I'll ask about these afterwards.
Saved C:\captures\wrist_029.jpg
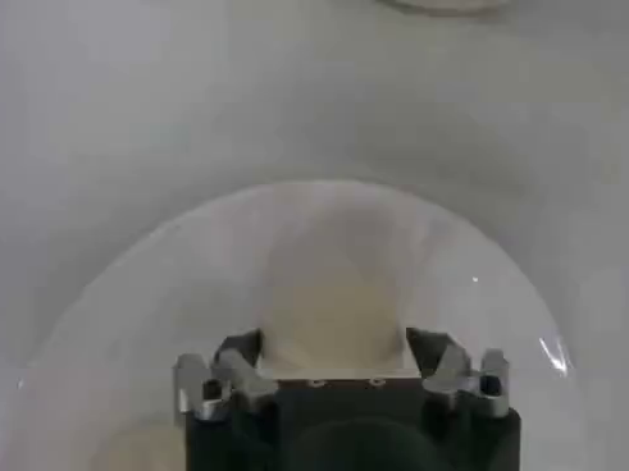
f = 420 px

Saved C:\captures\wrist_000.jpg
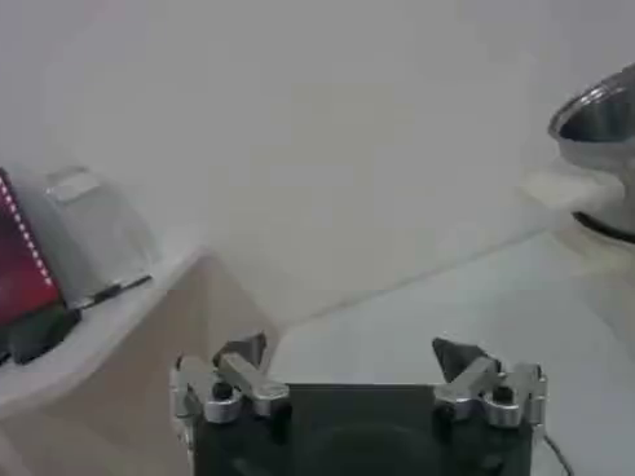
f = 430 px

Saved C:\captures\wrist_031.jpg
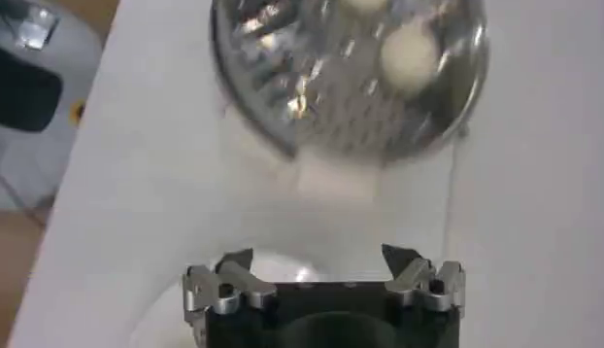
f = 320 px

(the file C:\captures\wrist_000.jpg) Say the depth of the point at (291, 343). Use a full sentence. The point at (291, 343) is at a depth of 715 millimetres.
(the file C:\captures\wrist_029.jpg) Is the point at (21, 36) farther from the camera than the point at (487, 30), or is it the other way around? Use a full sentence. Comparing the point at (487, 30) and the point at (21, 36), the more distant object is the point at (487, 30).
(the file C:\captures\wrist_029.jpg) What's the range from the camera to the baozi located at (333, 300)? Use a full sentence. The distance between the lens and the baozi located at (333, 300) is 224 millimetres.
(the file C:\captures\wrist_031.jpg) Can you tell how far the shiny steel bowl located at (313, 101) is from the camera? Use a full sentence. The scene depth at the shiny steel bowl located at (313, 101) is 356 millimetres.
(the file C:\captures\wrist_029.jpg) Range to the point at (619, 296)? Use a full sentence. The range from the camera to the point at (619, 296) is 275 millimetres.
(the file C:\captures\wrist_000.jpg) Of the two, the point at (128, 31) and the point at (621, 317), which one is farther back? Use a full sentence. Comparing the point at (621, 317) and the point at (128, 31), the more distant object is the point at (128, 31).
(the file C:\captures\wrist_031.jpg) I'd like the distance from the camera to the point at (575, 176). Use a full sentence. The distance between the lens and the point at (575, 176) is 405 millimetres.
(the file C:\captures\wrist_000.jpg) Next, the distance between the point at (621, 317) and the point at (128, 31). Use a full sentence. Going straight from the point at (621, 317) to the point at (128, 31) covers 713 millimetres.
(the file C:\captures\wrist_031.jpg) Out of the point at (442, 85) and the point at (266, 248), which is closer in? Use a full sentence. Of the point at (442, 85) and the point at (266, 248), nearest the camera position is the point at (442, 85).
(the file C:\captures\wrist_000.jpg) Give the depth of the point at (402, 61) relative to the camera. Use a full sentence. In camera coordinates, the point at (402, 61) has a depth of 599 millimetres.
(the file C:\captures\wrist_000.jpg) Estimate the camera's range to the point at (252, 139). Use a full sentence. The point at (252, 139) has a depth from the camera of 666 millimetres.
